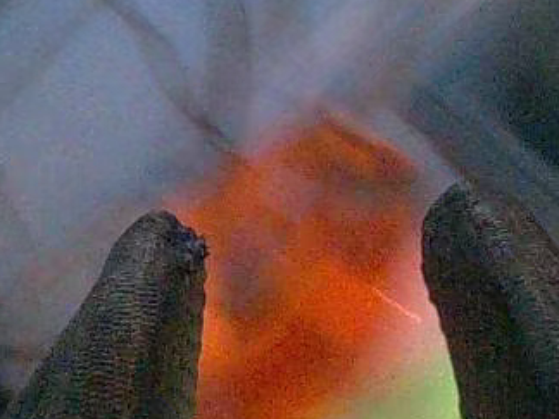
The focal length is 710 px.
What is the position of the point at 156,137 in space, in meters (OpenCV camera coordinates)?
(-0.096, -0.055, 0.538)

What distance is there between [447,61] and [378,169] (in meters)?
0.085

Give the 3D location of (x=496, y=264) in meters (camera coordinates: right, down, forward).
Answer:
(0.025, 0.006, 0.080)

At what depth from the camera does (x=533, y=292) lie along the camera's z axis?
0.074m

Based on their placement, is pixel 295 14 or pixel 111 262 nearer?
pixel 111 262

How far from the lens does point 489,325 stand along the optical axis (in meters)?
0.082

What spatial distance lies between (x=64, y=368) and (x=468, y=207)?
5.4cm

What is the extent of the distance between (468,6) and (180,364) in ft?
1.300

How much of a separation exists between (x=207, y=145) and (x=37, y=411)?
49.1 cm

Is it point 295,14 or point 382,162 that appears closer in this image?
point 382,162

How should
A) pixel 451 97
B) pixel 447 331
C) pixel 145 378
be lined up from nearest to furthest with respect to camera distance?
pixel 145 378 → pixel 447 331 → pixel 451 97

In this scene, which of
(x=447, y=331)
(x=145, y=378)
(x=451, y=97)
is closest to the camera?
(x=145, y=378)

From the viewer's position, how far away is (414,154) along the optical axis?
361 millimetres

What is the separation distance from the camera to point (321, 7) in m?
0.520

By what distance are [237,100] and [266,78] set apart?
29 millimetres

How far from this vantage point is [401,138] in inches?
15.04

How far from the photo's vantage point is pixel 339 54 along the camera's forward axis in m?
0.505

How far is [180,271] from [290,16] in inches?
18.08

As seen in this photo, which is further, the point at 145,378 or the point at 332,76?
the point at 332,76

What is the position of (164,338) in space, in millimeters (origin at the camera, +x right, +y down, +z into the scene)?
(-13, 15, 78)

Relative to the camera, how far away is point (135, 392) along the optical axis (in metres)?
0.068

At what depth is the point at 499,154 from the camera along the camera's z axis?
0.311 meters

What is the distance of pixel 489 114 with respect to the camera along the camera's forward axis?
34.4cm
